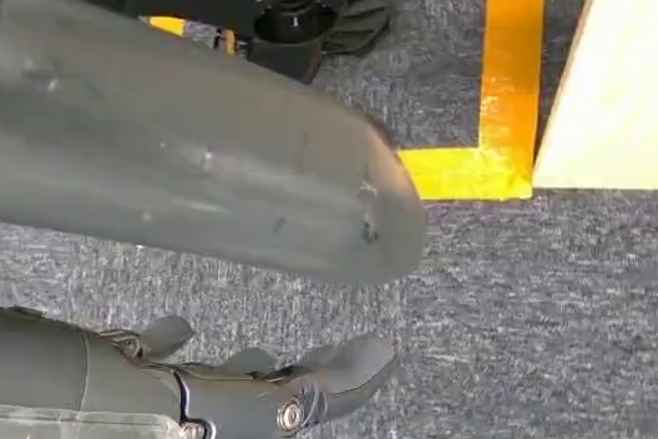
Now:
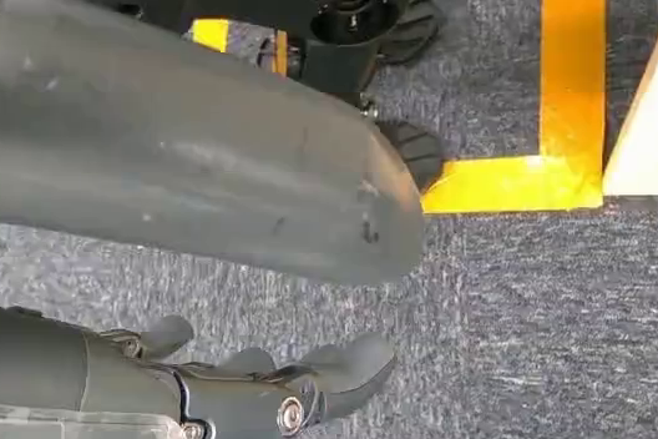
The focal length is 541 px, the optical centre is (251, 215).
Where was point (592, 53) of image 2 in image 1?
[530, 51]
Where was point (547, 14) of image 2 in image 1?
[491, 11]
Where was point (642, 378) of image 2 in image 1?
[558, 356]
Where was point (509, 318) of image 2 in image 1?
[443, 300]
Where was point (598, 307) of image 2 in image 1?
[523, 291]
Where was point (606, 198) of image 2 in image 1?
[535, 190]
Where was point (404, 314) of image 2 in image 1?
[348, 295]
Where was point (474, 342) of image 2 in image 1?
[411, 322]
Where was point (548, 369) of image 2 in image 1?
[477, 348]
